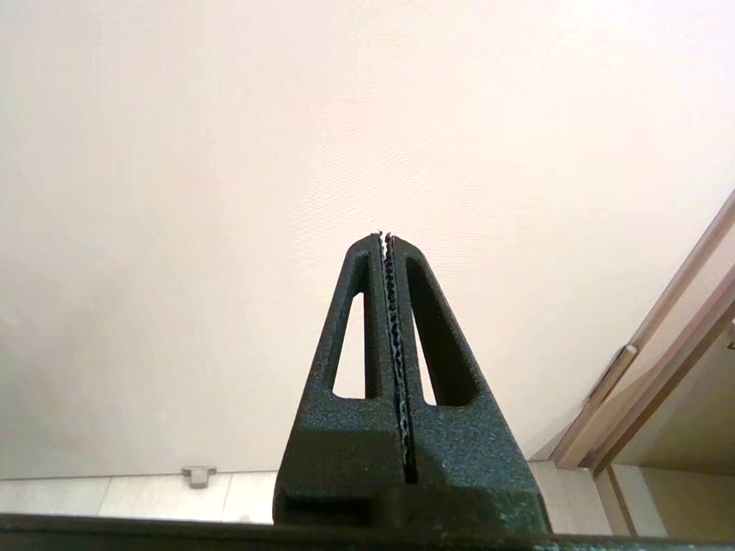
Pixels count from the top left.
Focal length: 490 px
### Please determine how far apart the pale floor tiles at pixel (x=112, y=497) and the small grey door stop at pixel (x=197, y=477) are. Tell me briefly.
They're about 10.8 cm apart.

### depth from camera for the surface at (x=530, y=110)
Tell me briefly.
Roughly 32.8 cm from the viewpoint.

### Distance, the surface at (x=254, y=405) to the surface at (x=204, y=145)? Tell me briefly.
It's about 30.0 cm.

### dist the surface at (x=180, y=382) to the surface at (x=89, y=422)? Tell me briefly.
Roughly 12.7 cm.

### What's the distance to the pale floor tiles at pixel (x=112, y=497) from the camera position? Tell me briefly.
Approximately 57.8 cm.

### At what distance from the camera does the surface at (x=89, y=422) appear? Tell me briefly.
50.3 cm or so.

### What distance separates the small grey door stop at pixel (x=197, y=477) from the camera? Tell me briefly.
Around 58.8 cm.

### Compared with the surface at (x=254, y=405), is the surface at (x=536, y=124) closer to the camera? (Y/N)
Y.

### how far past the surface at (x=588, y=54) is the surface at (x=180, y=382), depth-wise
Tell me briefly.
The surface at (x=180, y=382) is farther by 16.3 cm.

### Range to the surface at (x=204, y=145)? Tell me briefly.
It's 31.3 cm away.

